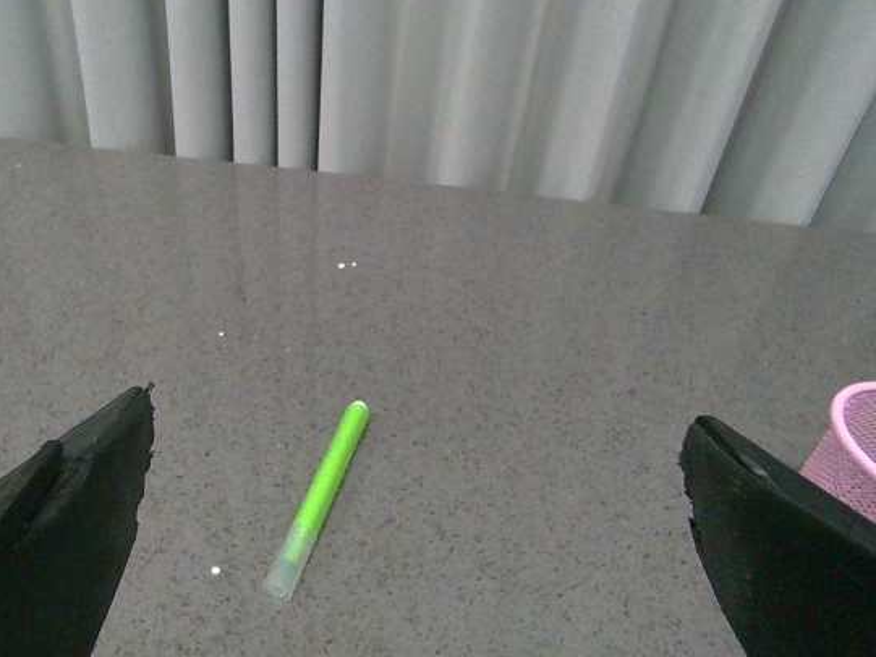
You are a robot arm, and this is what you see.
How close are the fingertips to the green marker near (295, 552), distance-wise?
25.9 centimetres
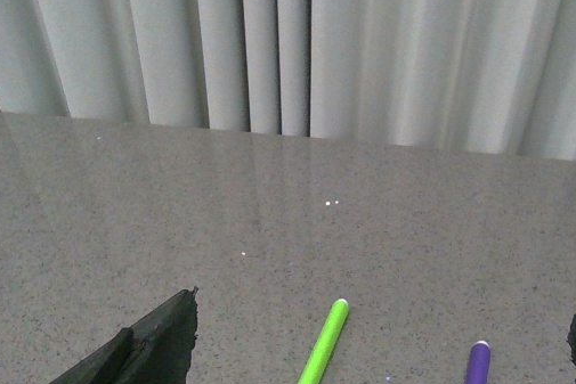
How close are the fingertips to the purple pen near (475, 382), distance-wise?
28.4 centimetres
